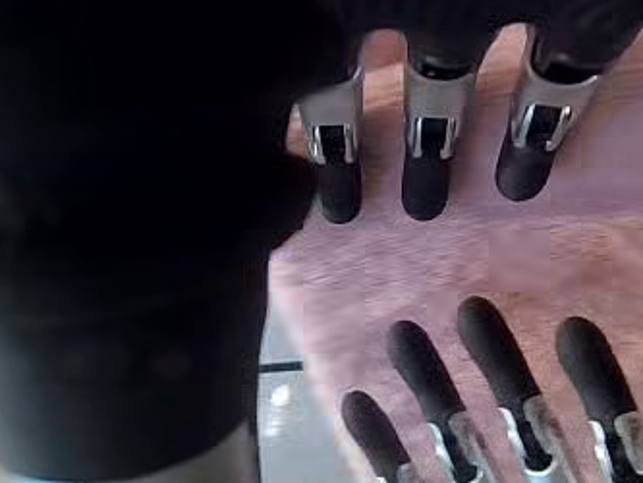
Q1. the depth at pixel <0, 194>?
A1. Looks like 49 millimeters.

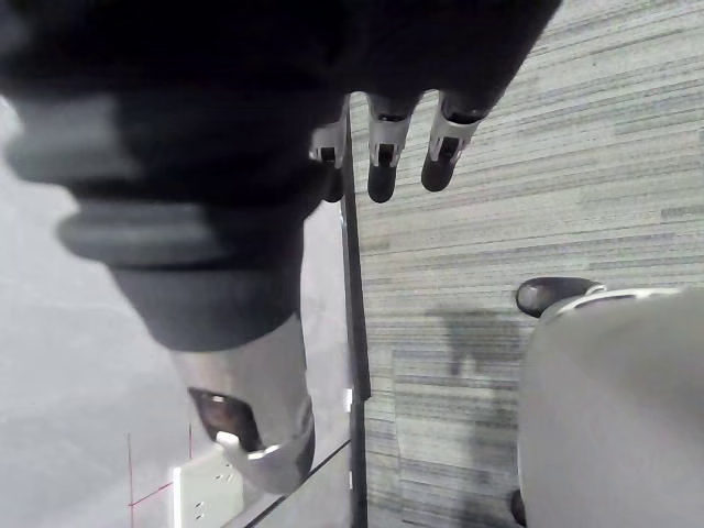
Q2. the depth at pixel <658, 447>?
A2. Looks like 112 millimeters.

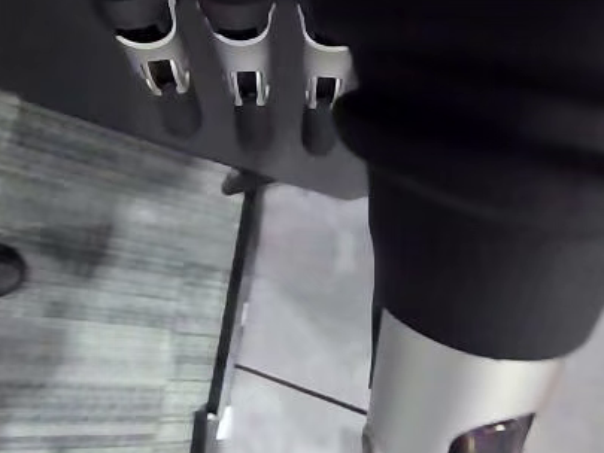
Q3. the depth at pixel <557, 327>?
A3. Looks like 70 millimeters.

